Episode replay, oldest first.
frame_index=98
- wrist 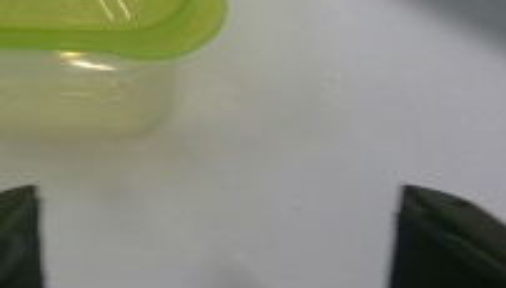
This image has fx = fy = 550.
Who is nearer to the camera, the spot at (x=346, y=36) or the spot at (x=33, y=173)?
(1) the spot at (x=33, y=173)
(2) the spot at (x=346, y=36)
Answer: 1
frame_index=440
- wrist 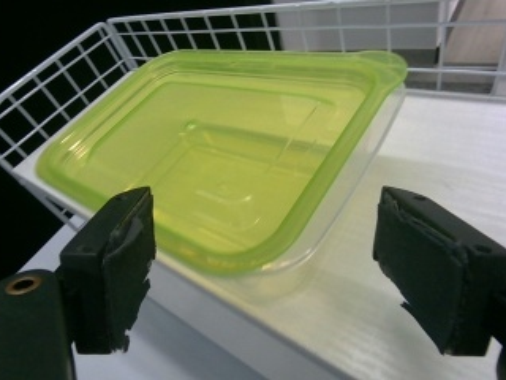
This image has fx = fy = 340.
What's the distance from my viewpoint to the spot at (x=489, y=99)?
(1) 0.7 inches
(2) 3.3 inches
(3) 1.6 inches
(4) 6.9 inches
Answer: 4
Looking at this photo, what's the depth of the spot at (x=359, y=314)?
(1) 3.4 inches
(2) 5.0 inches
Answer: 2
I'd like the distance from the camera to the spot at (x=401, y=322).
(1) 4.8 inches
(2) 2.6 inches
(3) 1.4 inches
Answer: 1
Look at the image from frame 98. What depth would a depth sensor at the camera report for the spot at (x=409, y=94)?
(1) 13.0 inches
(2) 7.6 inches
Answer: 2
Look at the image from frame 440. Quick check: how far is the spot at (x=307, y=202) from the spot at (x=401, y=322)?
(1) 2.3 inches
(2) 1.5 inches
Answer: 1
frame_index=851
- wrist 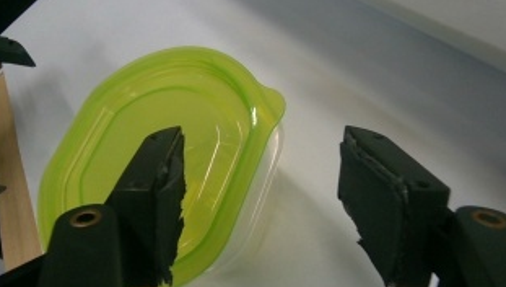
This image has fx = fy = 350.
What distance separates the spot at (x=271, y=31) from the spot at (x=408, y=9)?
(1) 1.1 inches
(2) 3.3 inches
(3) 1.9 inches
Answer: 2
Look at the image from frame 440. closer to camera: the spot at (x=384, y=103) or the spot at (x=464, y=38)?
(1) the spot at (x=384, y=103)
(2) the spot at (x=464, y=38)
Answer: 1
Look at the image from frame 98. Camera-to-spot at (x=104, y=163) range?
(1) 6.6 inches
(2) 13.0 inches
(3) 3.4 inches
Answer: 1
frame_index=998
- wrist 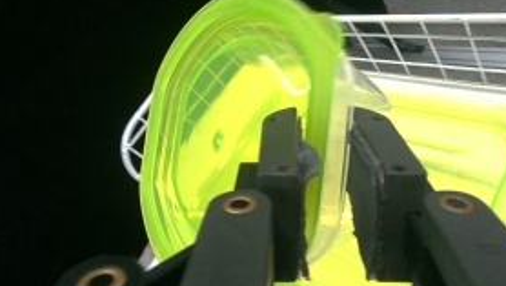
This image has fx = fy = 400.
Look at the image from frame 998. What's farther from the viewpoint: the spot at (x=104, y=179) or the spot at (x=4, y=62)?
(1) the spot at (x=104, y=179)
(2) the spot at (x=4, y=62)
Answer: 1
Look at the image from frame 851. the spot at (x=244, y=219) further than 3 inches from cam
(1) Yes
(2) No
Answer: 1
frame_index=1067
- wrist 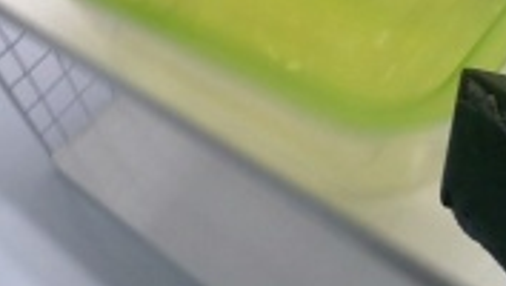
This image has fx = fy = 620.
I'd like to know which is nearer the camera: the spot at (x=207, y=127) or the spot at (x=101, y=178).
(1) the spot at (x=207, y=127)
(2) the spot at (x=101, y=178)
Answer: 1
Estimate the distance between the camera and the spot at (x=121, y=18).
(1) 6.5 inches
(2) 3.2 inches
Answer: 1
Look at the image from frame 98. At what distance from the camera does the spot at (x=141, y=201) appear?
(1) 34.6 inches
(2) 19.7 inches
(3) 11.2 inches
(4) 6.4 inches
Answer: 4
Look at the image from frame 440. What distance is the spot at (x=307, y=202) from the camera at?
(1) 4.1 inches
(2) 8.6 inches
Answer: 1
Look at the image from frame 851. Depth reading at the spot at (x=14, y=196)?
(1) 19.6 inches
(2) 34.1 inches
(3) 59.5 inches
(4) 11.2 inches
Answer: 4
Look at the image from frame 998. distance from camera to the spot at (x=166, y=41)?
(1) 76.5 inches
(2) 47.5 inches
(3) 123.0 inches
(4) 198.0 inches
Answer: 2
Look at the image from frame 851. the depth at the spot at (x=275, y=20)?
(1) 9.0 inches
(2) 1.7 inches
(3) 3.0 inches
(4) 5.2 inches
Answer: 1
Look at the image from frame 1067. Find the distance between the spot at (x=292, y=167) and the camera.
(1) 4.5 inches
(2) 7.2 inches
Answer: 2
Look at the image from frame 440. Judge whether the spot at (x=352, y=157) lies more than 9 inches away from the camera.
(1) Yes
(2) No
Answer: 2
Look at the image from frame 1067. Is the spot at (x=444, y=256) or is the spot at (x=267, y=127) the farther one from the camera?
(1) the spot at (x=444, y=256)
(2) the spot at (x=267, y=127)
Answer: 2
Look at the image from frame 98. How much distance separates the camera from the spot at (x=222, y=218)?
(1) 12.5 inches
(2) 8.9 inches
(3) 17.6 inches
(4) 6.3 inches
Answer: 4
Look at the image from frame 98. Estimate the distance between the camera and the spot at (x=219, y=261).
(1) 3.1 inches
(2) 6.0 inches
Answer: 2
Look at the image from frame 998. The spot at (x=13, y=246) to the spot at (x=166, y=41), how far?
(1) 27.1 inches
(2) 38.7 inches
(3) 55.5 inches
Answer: 1
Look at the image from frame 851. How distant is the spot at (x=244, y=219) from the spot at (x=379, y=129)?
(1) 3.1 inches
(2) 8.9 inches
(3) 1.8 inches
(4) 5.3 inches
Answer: 1
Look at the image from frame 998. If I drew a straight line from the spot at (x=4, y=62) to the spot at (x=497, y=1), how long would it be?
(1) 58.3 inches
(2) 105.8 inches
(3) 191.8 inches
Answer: 1
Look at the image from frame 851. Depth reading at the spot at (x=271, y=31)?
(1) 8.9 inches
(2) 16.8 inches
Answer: 1
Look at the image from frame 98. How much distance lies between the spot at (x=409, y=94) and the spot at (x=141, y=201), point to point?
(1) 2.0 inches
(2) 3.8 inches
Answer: 2
